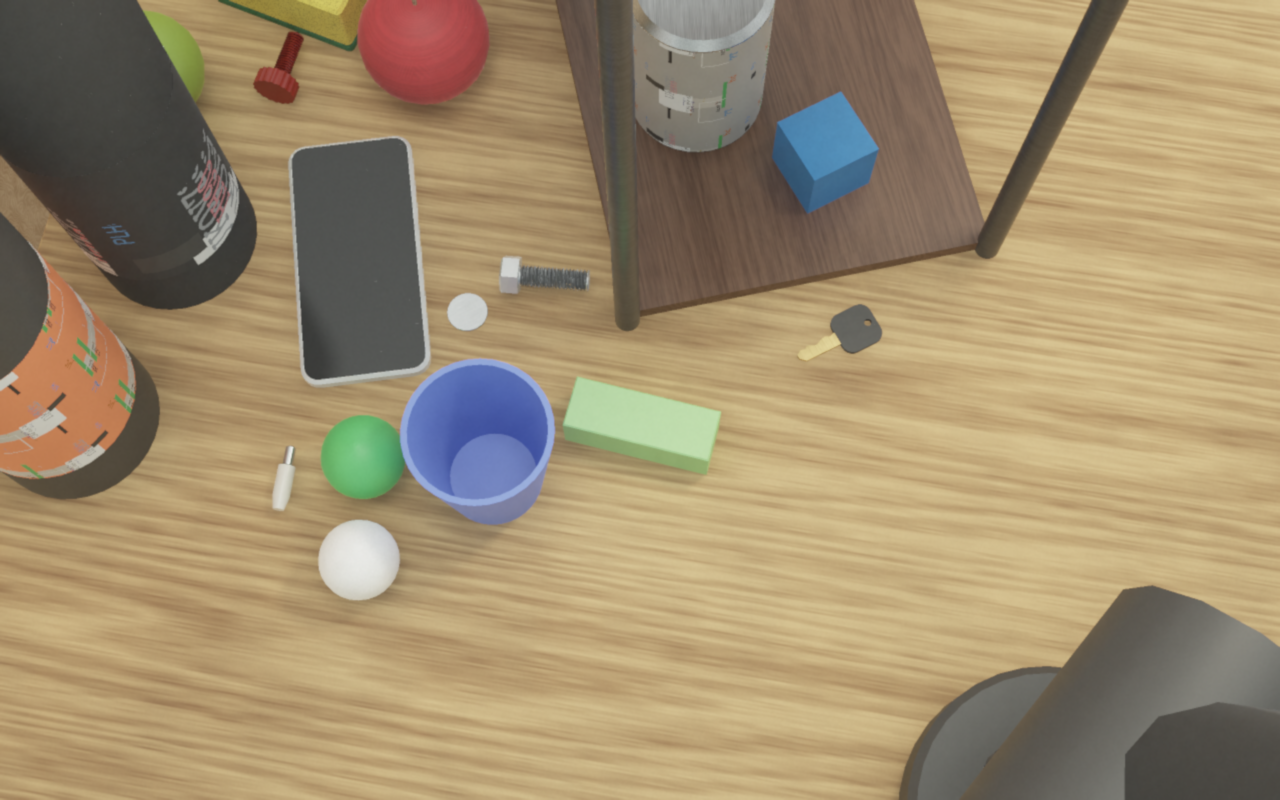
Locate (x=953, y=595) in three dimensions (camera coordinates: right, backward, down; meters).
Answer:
(0.159, -0.761, 0.099)

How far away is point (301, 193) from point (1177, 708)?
52.9 centimetres

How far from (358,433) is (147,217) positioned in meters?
0.144

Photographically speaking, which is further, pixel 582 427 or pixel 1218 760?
pixel 582 427

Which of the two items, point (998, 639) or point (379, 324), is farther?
point (379, 324)

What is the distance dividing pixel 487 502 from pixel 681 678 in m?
0.139

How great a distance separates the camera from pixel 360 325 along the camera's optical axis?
0.802 m

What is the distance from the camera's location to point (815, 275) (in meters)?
0.808

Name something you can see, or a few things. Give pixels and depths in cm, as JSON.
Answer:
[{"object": "phone", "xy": [358, 262], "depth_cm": 81.4}, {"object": "key", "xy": [847, 333], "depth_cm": 80.4}]

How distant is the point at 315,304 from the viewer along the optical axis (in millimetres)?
806

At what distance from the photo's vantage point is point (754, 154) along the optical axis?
2.729 ft

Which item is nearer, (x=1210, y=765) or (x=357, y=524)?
(x=1210, y=765)

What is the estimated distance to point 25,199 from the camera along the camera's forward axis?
1396mm

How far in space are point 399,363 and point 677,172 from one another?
18.5cm

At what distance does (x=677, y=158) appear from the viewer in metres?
0.831

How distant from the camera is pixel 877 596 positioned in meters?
0.761

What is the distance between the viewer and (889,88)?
844 millimetres

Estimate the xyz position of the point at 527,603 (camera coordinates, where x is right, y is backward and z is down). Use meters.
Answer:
(-0.057, -0.761, 0.103)
